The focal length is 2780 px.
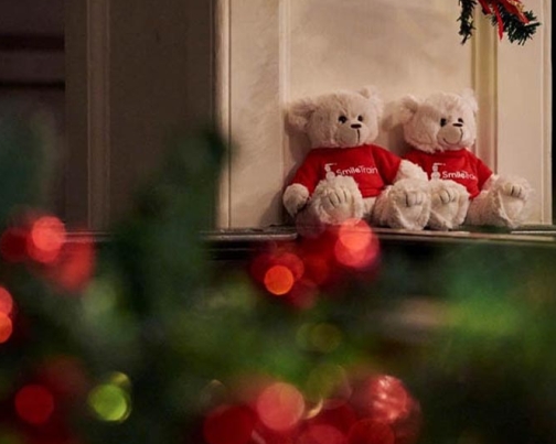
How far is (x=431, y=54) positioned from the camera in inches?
307

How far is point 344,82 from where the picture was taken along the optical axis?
7634 millimetres

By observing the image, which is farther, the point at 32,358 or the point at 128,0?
the point at 128,0

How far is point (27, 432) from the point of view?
78cm

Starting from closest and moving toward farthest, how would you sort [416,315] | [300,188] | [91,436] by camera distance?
[91,436], [416,315], [300,188]

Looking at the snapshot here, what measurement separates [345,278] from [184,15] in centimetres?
686

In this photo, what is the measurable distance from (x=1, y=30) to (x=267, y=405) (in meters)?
10.7

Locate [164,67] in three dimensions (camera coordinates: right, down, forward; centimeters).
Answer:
(-32, -44, 791)

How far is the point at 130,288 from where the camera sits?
0.84m

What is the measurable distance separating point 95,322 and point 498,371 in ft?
0.36

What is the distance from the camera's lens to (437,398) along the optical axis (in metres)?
0.72

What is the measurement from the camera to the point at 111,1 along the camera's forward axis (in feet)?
26.7

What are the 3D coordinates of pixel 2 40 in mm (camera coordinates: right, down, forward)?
(-1126, -745, 11366)

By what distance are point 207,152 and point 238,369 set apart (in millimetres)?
61

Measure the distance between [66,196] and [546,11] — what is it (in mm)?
1570

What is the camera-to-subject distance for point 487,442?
0.70 metres

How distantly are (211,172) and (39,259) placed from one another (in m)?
0.12

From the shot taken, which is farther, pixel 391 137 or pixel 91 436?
pixel 391 137

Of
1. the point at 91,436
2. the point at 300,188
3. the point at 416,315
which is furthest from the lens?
the point at 300,188

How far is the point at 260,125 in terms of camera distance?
739 cm

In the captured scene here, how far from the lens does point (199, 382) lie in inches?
28.9

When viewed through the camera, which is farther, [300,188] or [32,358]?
[300,188]

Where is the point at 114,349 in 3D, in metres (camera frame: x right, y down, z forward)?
(-0.04, 0.03, 0.74)
